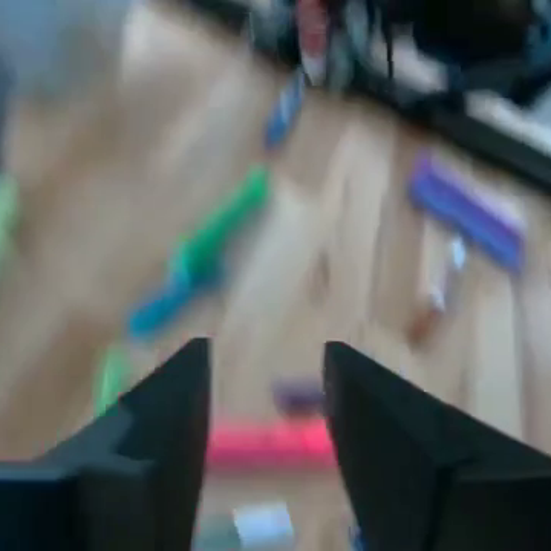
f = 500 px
Counting only the direction the gripper points, the pink marker seen at (268, 446) is ahead of the jaw tips by 120 millimeters.
